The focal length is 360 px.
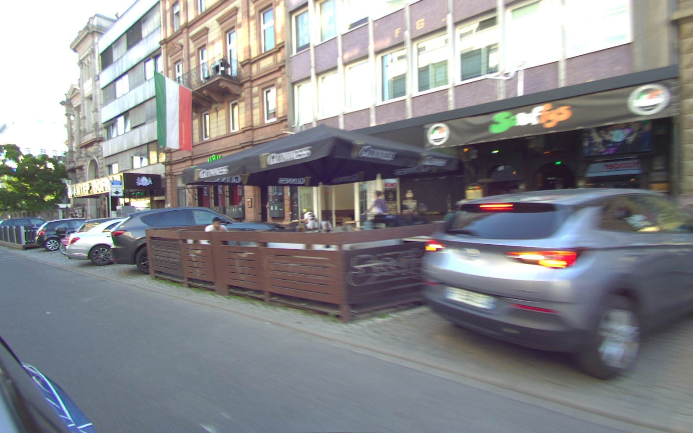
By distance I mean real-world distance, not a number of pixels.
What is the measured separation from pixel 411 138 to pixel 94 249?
10452 mm

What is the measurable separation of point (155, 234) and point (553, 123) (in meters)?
8.89

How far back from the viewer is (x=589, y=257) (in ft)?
9.24

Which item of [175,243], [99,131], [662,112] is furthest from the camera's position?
[99,131]

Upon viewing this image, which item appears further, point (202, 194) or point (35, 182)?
point (35, 182)

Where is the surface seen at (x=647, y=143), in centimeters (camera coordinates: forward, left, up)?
(792, -674, 153)

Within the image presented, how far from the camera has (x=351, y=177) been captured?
9.40m

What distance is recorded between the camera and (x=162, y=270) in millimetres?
8085

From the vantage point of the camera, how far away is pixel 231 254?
6271 millimetres

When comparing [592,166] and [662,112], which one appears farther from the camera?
[592,166]

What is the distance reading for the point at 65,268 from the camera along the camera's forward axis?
11.7 m

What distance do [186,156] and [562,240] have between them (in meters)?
22.7

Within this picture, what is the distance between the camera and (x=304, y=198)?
627 inches

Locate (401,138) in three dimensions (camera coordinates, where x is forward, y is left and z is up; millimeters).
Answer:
(10777, -1800, 2244)

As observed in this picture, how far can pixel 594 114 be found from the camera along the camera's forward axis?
698 cm

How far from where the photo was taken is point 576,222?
2.95 m

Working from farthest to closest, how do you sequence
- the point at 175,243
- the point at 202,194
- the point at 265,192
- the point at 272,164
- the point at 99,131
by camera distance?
the point at 99,131 > the point at 202,194 > the point at 265,192 > the point at 175,243 > the point at 272,164

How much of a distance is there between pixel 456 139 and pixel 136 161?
2638cm

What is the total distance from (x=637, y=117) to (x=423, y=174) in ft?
13.0

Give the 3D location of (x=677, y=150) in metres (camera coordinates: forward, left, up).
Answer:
(7.19, -6.72, 1.26)

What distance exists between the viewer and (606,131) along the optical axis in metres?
8.37

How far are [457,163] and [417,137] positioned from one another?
3.36 meters

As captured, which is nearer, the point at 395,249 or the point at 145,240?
the point at 395,249
